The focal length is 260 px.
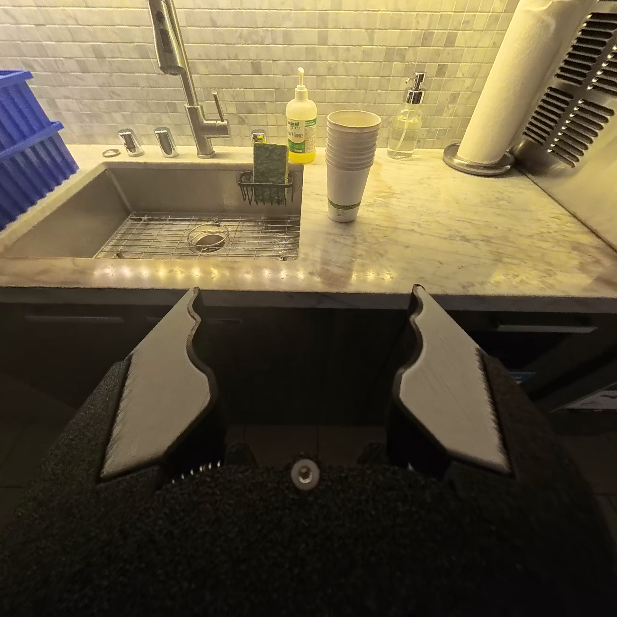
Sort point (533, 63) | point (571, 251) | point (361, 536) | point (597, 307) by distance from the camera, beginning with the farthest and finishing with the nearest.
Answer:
point (533, 63), point (571, 251), point (597, 307), point (361, 536)

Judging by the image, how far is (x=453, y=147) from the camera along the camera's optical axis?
753 mm

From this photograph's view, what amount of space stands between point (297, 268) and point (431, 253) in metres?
0.249

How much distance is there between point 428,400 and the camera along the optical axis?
2.80 inches

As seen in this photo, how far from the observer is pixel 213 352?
1.797ft

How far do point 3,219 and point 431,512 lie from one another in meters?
0.806

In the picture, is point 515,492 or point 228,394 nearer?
point 515,492

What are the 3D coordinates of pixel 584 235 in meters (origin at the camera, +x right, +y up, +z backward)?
(0.547, 0.144, -0.513)

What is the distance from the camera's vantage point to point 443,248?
0.483 metres

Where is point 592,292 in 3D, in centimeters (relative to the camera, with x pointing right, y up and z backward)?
(45.2, 2.6, -41.2)

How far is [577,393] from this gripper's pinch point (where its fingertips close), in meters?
0.895

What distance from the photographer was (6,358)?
582 mm

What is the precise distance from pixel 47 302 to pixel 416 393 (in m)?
0.588

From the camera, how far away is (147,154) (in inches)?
30.12

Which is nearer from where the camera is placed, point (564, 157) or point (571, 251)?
point (571, 251)

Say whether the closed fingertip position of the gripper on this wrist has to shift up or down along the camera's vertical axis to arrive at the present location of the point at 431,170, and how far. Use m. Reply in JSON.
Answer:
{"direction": "up", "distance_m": 0.361}

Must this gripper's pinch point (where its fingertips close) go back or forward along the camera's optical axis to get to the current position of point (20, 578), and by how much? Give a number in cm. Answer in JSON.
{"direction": "back", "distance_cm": 11.1}

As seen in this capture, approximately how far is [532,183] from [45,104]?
1336 mm

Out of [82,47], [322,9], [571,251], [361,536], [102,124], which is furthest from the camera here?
[102,124]

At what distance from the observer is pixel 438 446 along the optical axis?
61 mm

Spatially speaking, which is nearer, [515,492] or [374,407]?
[515,492]

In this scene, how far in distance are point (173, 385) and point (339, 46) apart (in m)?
0.876

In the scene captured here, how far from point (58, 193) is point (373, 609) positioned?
88.0 centimetres

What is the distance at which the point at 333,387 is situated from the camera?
0.694 metres

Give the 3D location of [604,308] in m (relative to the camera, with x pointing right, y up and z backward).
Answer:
(0.484, 0.001, -0.423)

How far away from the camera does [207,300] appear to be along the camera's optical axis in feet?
1.404

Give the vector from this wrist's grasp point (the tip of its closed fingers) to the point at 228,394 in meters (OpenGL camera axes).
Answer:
(-0.228, -0.261, -0.591)
